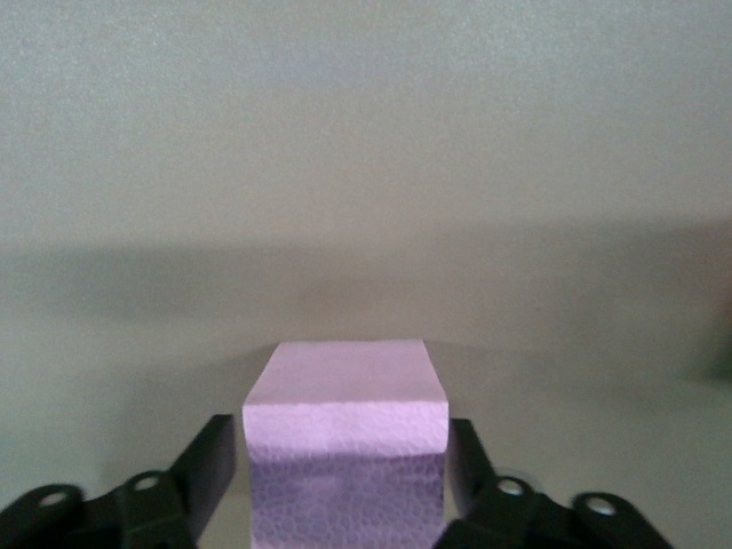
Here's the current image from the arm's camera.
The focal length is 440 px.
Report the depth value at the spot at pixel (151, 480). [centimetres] 11.0 centimetres, roughly.
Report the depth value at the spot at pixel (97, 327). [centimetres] 18.0 centimetres, roughly.
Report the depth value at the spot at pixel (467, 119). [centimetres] 15.7 centimetres, roughly.
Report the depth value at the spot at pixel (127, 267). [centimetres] 17.3 centimetres, roughly.
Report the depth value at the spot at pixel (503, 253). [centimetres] 17.1 centimetres, roughly.
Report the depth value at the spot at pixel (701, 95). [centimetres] 15.4 centimetres, roughly.
